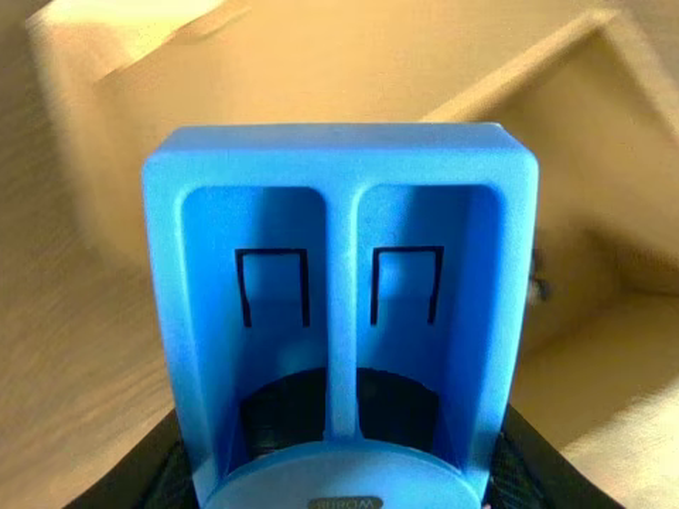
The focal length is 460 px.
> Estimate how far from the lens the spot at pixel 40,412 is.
Somewhere near 28.1 cm.
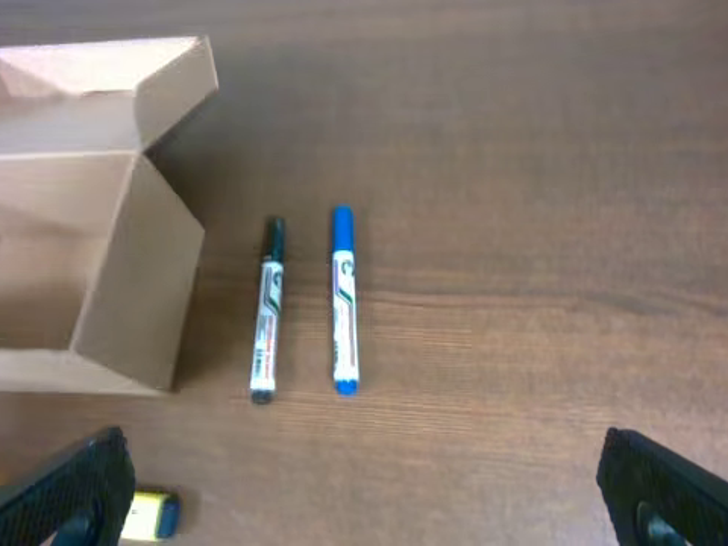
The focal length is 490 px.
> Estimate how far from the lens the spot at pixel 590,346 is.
Somewhere near 32.1 cm.
